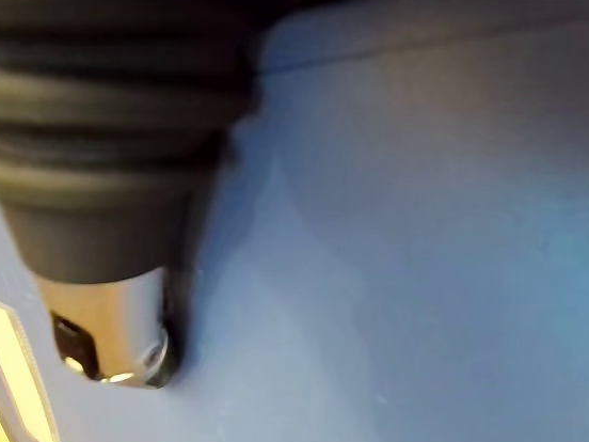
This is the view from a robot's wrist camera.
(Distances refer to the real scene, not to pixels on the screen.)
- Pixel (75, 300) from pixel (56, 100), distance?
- I get 0.065 metres.
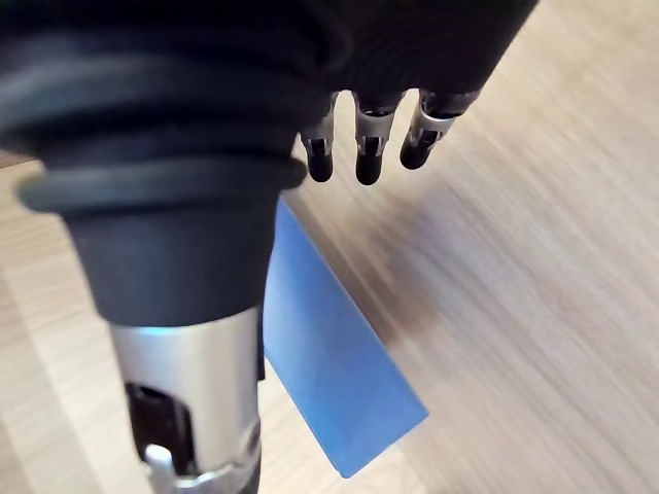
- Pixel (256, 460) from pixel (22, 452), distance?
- I get 0.320 metres.
